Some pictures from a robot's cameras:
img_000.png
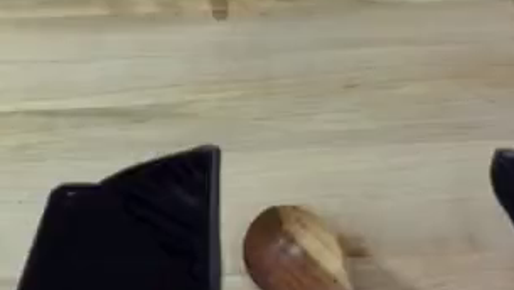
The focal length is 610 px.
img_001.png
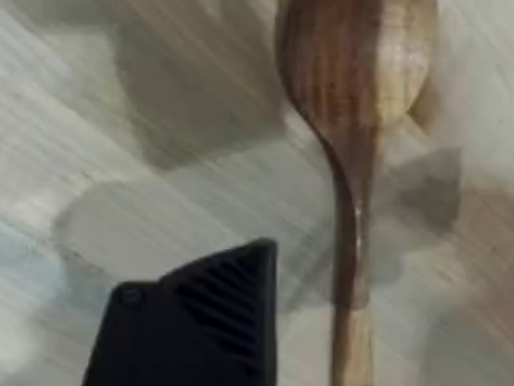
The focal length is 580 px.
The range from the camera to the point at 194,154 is 24.2 cm.
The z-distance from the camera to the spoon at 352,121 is 25.3 cm.
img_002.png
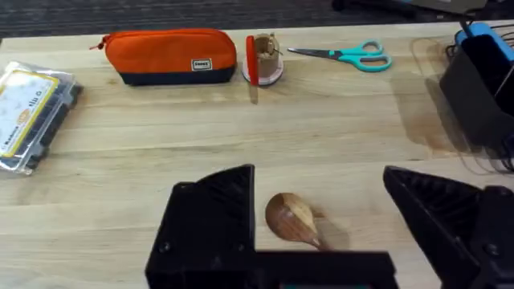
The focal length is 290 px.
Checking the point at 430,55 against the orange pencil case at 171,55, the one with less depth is the orange pencil case at 171,55.
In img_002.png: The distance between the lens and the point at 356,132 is 53.6 cm.
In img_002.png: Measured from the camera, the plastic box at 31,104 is 51.0 cm away.
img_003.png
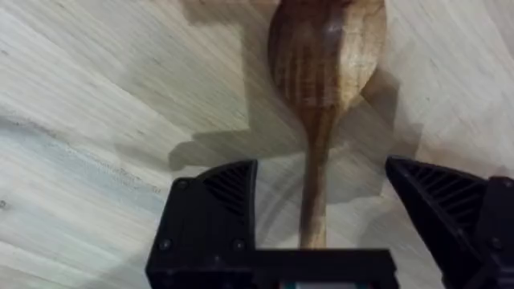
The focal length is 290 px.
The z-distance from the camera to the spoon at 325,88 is 18.3 cm.
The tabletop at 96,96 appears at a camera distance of 16.6 cm.
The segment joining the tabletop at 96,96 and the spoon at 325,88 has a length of 13.5 cm.
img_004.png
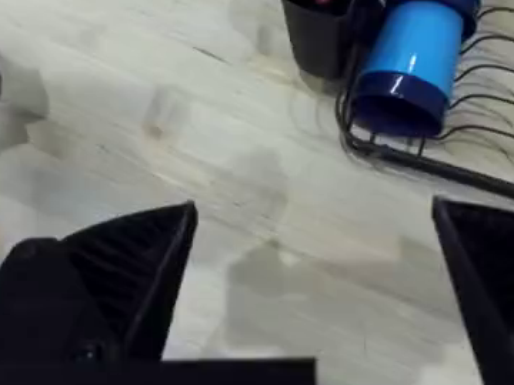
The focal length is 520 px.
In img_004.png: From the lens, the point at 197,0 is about 47.6 cm away.
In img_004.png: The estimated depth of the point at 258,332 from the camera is 43.5 cm.
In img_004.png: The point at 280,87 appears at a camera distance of 46.2 cm.
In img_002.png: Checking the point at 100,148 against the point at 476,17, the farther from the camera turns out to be the point at 476,17.
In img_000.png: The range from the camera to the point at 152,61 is 53.3 cm.
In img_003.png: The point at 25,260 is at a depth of 20.6 cm.
